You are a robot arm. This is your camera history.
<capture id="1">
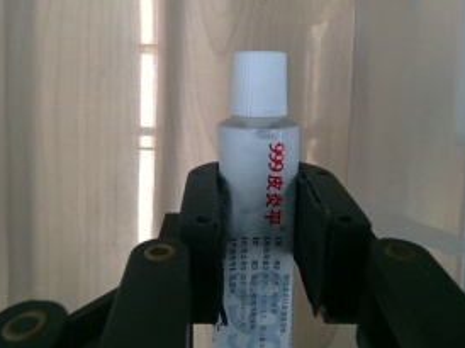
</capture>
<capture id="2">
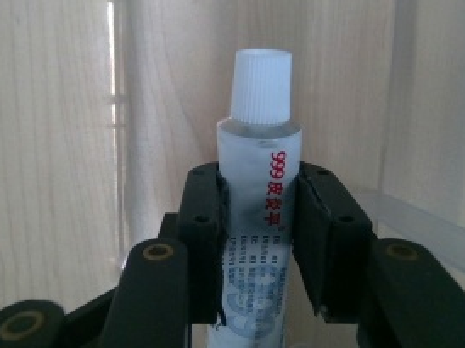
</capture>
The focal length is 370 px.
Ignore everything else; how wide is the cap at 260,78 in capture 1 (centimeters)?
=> 1.3
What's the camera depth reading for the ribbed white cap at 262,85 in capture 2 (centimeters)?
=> 8.9
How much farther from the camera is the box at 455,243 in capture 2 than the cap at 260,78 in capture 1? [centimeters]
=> 5.6
